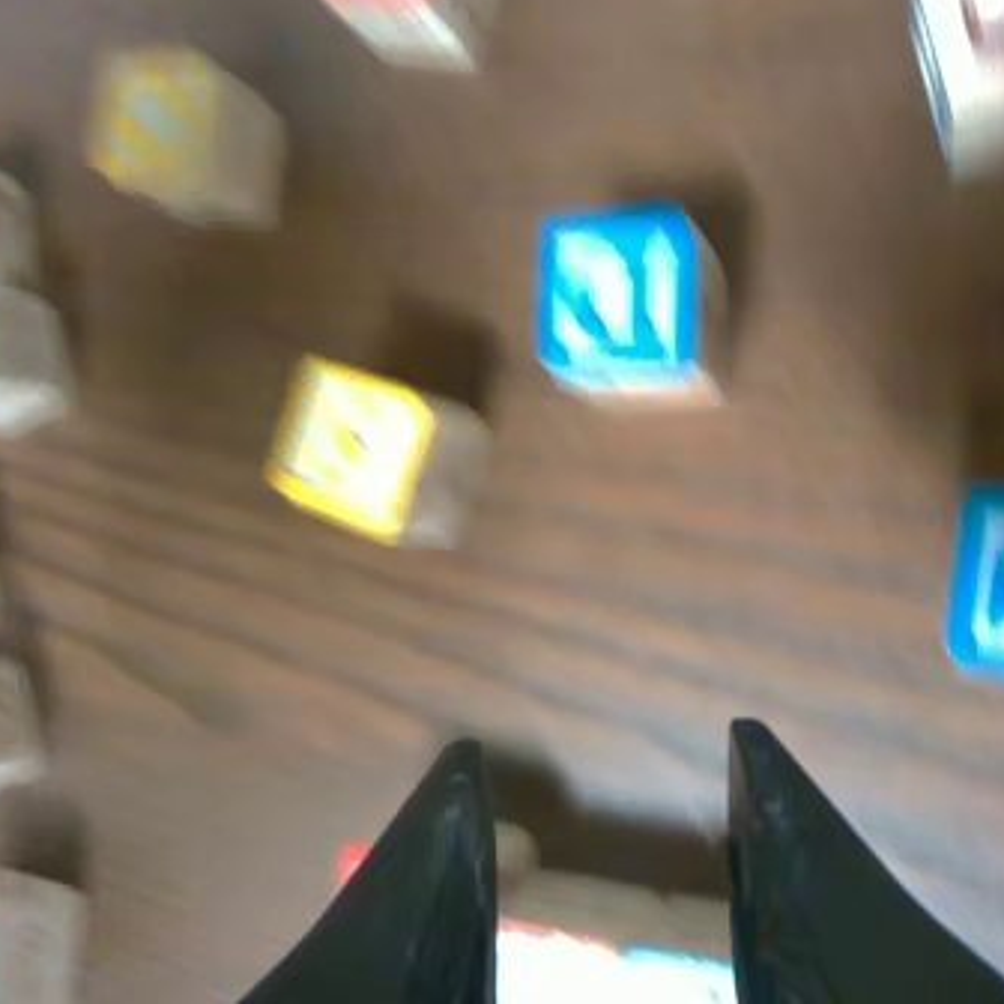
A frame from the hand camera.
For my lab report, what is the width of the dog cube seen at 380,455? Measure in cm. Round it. ~3 centimeters
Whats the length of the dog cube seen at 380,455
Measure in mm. ~45 millimeters
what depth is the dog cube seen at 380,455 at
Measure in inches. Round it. ~8 inches
